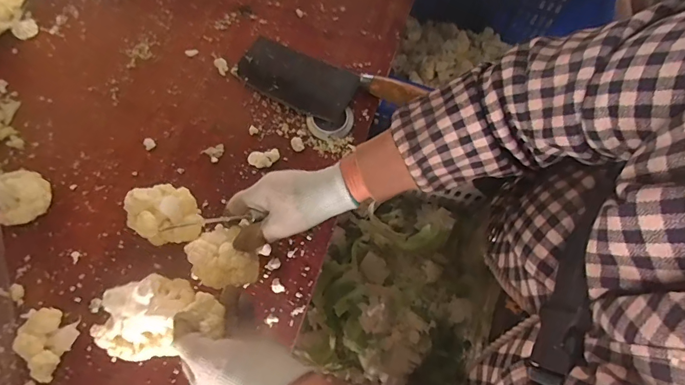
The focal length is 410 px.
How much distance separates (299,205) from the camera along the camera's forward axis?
1.344 ft

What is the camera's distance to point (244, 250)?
0.435 m

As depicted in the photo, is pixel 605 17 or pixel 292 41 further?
pixel 605 17

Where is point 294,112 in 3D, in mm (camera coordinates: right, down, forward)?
(-66, -111, 569)

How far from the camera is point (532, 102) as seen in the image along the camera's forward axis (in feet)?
1.044

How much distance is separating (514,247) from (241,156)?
0.365m

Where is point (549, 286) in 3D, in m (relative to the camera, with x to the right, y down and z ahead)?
(0.145, 0.066, 0.284)

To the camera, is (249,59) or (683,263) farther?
(249,59)

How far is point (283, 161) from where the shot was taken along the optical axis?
549 mm

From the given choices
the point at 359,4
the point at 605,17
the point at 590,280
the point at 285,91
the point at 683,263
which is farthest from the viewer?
the point at 605,17

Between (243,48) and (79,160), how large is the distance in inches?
10.55

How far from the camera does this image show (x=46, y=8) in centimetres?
62.4

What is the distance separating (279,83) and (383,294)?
34.0 cm

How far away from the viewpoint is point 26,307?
481 millimetres

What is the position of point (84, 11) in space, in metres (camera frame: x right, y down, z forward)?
(-0.385, -0.271, 0.623)

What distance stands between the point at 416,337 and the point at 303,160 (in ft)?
0.985

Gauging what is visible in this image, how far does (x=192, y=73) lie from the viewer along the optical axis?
59.4 cm

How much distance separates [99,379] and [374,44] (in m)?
0.555

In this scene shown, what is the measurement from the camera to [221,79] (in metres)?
0.590

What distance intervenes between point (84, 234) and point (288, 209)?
0.926 ft

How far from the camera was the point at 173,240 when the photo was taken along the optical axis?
0.478 metres

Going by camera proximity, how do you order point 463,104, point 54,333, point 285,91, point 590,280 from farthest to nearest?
point 285,91 > point 54,333 > point 463,104 > point 590,280

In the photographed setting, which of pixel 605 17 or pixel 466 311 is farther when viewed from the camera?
pixel 605 17
